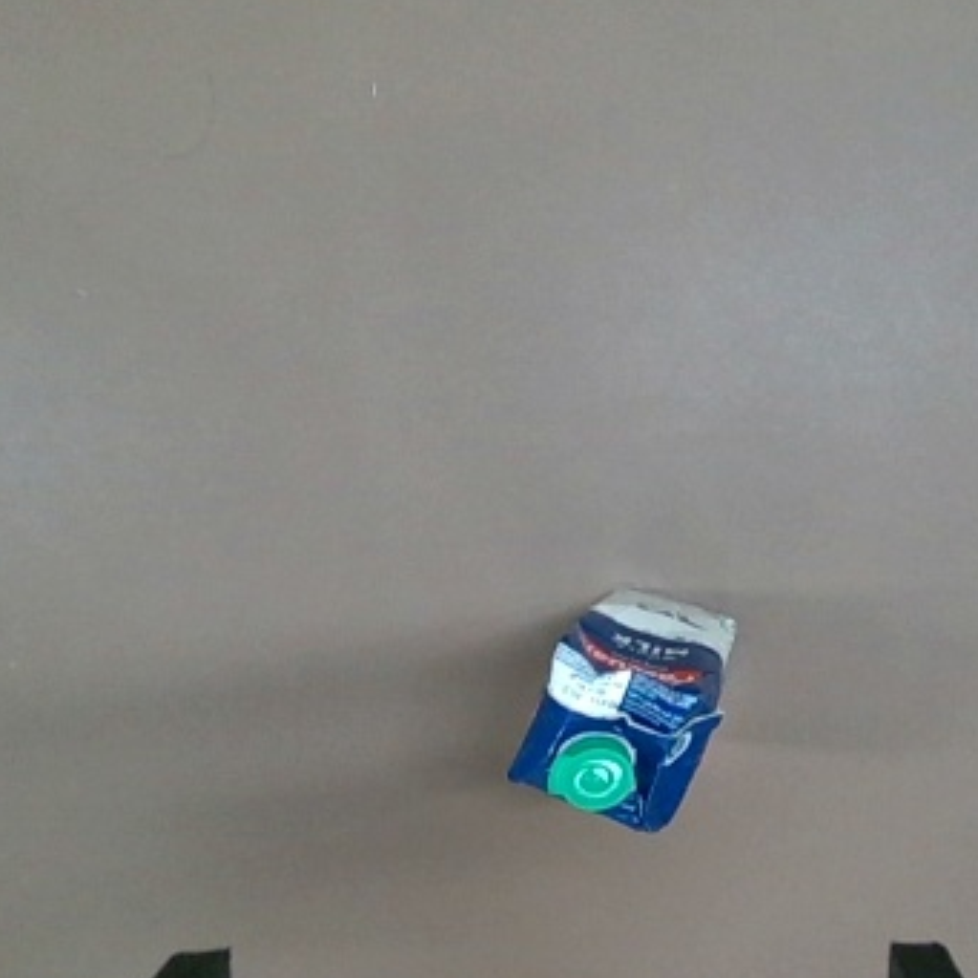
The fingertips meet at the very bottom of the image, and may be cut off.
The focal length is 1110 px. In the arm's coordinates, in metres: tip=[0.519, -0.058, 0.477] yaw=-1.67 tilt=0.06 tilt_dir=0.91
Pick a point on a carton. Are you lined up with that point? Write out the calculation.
Carton: at (623, 712)
Spot straight below the gripper: (646, 617)
Gap right in the picture ≈ -0.007 m
Gap up in the picture ≈ -0.025 m
Picture right, in the arm's axes = (cos(yaw), sin(yaw)) = (cos(-1.67), sin(-1.67)) = (-0.099, -0.995)
Picture up, in the arm's axes = (-sin(yaw), cos(yaw)) = (0.995, -0.099)
Move = gap right × picture right + gap up × picture up = -0.007 × (-0.099, -0.995) + (-0.025) × (0.995, -0.099) = (-0.024, 0.009) m
Target = tip + move = (0.519, -0.058) + (-0.024, 0.009) = (0.495, -0.049) m
Length of the move = √((-0.024)² + 0.009²) = 0.026 m
Lined up (within 0.02 m)? 0.026 ≥ 0.02, so no
